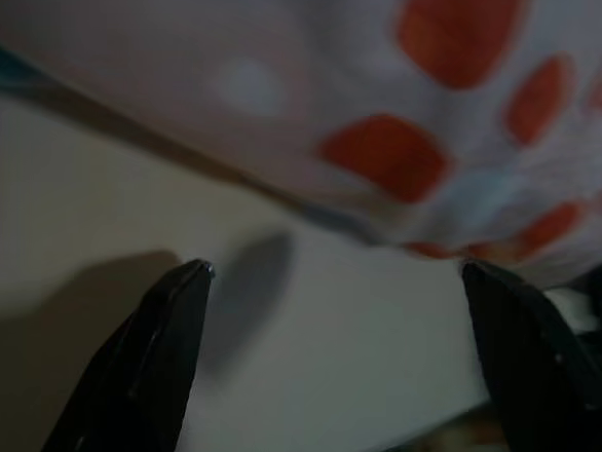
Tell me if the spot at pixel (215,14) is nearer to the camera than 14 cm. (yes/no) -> Yes.
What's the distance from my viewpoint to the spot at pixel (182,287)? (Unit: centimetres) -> 8 cm.
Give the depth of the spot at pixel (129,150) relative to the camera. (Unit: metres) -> Estimated at 0.12 m.
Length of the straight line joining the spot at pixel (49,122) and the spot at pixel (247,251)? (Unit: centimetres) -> Approximately 7 cm.
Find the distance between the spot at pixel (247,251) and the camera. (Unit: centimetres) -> Depth: 14 cm.
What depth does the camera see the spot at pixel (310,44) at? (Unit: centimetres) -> Approximately 8 cm.
